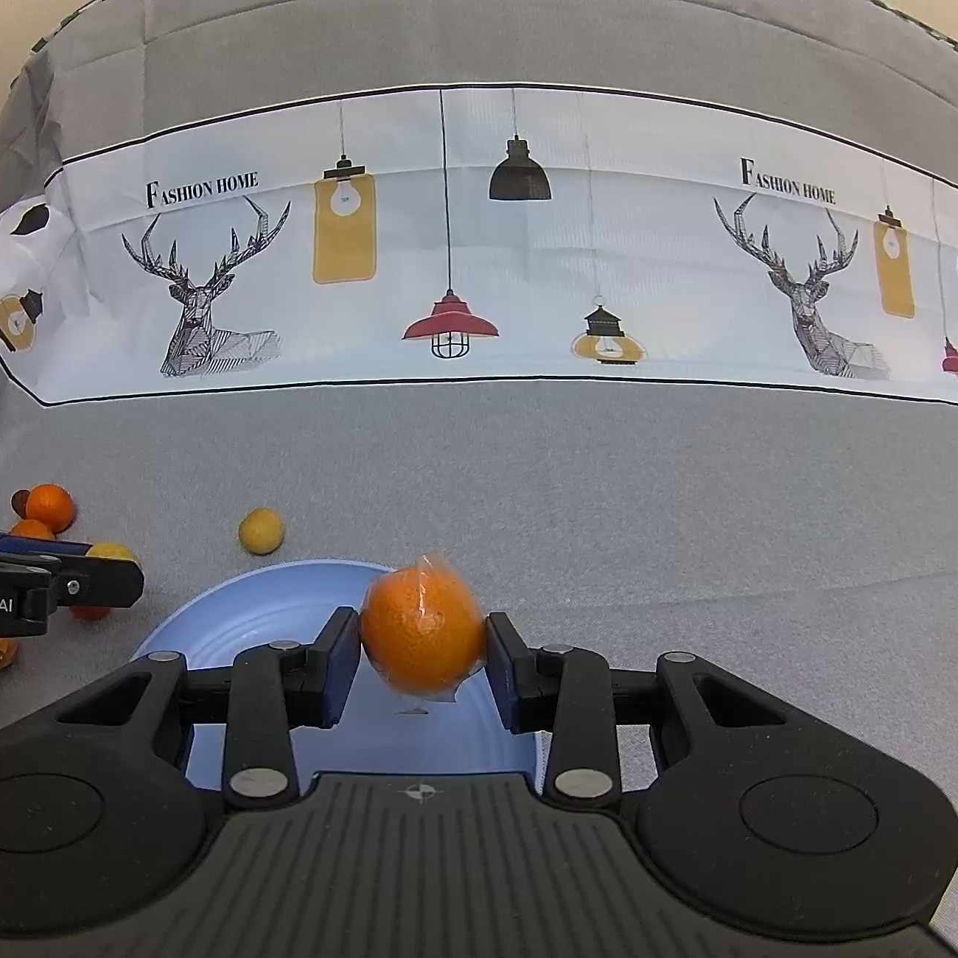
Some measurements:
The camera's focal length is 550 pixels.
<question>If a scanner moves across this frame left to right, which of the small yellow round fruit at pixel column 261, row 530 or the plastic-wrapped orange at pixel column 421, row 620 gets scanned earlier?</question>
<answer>The small yellow round fruit.</answer>
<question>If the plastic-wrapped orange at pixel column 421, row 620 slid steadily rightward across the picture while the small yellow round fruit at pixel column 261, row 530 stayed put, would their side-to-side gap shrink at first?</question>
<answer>No.</answer>
